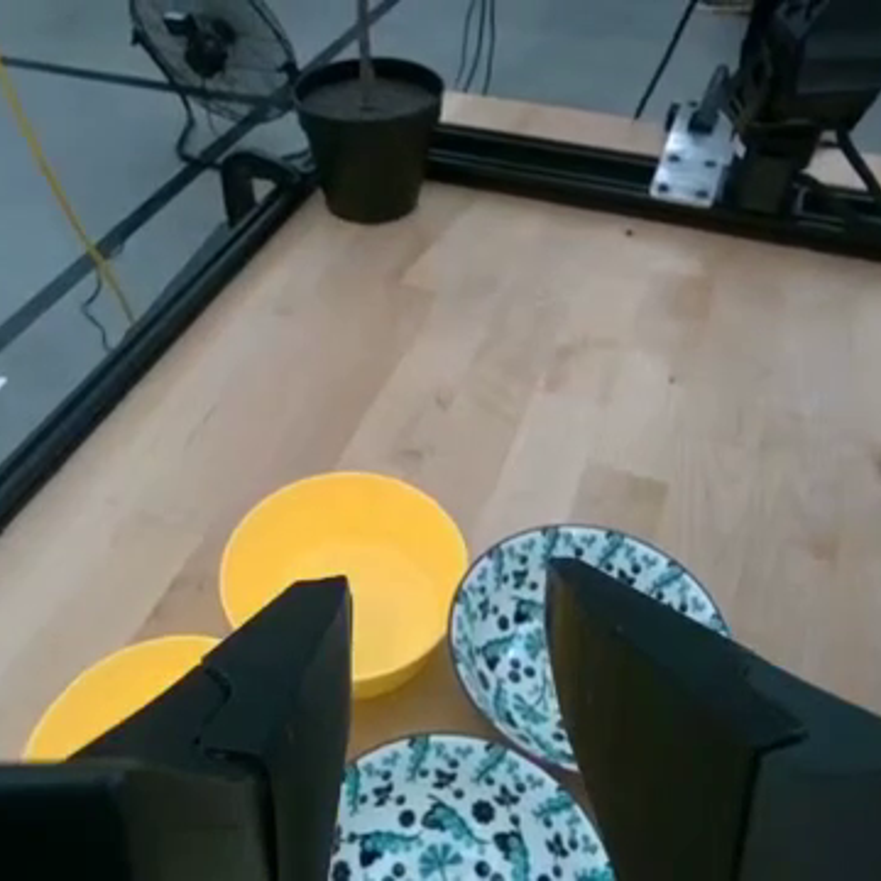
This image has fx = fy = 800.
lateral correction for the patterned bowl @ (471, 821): right
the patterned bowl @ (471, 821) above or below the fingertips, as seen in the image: below
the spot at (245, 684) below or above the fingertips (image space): below
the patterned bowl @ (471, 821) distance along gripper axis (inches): 5.4
